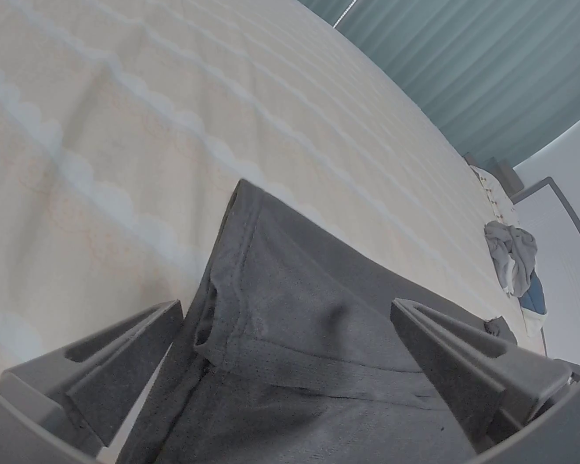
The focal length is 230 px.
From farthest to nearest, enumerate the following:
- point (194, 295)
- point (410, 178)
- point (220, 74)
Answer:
point (410, 178), point (220, 74), point (194, 295)

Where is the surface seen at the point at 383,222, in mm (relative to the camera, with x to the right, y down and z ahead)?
(94, -8, 221)

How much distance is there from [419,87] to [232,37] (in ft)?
4.789

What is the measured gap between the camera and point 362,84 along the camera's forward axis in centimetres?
45.1

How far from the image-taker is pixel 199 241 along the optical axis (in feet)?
0.384

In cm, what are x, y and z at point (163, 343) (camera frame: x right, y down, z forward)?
(-4.9, 4.6, 8.0)

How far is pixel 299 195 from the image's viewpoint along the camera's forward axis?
0.166m

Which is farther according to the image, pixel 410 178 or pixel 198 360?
pixel 410 178

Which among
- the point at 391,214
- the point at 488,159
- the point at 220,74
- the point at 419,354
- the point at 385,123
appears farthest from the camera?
the point at 488,159

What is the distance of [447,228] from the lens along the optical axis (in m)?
0.348

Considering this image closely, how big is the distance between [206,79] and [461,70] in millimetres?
1628

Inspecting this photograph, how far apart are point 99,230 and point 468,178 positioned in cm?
119.4

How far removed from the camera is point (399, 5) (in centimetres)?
81.1

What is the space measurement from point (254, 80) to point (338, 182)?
5.26 inches

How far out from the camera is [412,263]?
8.87 inches

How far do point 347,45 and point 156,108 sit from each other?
91.5cm

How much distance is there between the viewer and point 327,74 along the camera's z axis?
33.4 cm

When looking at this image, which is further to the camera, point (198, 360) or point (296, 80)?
point (296, 80)

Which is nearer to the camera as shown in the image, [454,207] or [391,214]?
[391,214]

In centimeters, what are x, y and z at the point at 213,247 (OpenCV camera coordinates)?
(-4.1, 0.9, 12.0)

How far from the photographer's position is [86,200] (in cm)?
8.6

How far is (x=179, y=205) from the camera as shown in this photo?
0.116m

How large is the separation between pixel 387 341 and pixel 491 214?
1111 millimetres
